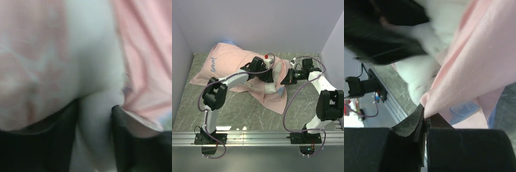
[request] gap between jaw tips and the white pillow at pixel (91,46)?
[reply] 5.9 cm
